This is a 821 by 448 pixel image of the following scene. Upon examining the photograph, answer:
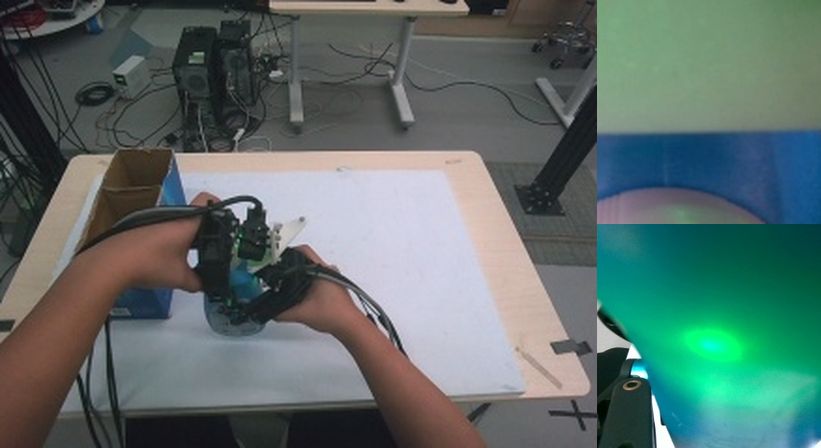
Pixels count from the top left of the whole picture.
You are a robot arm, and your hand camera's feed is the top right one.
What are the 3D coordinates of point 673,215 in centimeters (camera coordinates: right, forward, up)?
(-0.6, 6.6, -1.7)

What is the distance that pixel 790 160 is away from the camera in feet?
0.280

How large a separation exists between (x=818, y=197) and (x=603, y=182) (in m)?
0.046

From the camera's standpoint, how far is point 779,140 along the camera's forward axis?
0.084 metres

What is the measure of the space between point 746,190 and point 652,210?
0.020 m

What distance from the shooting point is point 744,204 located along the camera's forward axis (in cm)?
7.8

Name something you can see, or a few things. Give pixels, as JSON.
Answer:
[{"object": "pale plate", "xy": [605, 15]}]

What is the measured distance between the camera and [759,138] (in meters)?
0.081

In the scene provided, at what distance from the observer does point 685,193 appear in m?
0.072

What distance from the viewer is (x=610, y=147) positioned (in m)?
0.072

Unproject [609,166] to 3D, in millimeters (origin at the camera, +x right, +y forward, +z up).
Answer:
(-18, 71, -10)

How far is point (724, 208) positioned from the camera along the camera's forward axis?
0.234ft

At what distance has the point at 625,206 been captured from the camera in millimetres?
67
